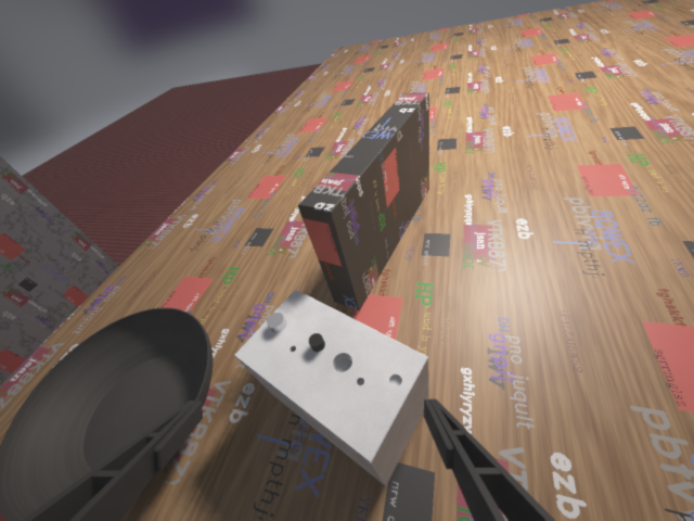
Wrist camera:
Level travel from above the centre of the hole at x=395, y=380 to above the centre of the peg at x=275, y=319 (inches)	3 in
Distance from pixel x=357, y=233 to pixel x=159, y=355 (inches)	9 in
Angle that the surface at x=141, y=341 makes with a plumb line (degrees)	47 degrees
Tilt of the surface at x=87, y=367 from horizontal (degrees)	52 degrees
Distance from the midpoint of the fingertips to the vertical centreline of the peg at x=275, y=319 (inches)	3 in
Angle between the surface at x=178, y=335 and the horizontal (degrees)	42 degrees
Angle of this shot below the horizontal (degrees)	45 degrees
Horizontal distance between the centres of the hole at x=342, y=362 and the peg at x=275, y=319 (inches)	2 in
